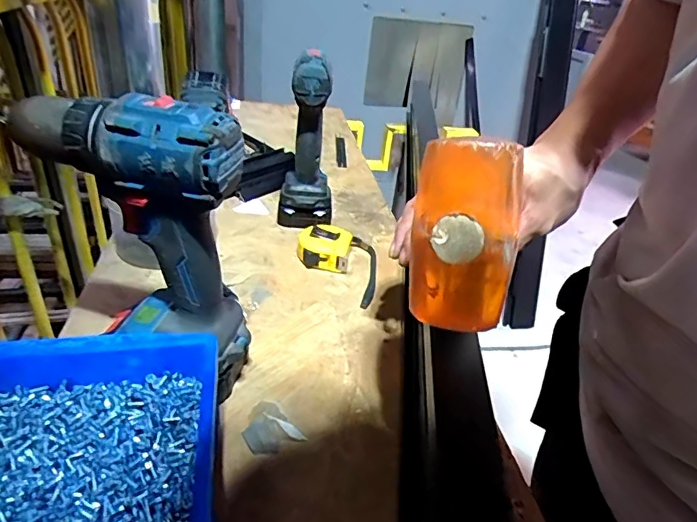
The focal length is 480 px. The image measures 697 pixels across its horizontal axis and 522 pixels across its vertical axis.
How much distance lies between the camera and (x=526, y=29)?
1952mm

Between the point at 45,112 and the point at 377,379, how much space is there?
0.321 m

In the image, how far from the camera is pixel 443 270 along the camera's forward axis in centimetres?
26.4

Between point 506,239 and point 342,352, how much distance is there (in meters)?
0.234

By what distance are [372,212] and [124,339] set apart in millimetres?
460

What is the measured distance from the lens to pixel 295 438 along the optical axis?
36.7 centimetres

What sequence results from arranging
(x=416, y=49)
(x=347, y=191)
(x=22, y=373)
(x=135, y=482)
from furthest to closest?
(x=416, y=49)
(x=347, y=191)
(x=22, y=373)
(x=135, y=482)

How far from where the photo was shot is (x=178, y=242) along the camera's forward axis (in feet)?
1.083

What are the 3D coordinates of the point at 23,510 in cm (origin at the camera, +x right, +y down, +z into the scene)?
(-16.8, 12.9, 24.8)

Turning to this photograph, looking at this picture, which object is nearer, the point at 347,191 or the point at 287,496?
the point at 287,496

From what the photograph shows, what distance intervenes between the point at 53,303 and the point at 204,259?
5.253 feet

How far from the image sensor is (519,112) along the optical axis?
6.661 feet

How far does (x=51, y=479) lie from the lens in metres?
0.263

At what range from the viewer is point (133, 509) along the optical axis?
0.826 feet

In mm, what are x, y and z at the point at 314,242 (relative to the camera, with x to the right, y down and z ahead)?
(-40, -21, 565)

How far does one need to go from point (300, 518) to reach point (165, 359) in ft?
0.450

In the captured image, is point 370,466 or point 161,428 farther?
point 370,466

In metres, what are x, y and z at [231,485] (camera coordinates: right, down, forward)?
(-0.080, 0.153, 0.328)

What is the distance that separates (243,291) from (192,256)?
18.1 centimetres

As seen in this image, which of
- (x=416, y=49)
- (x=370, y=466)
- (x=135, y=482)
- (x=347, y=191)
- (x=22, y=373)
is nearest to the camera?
(x=135, y=482)

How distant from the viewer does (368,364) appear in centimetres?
44.5

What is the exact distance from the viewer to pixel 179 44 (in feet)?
7.231

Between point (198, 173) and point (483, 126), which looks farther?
point (483, 126)
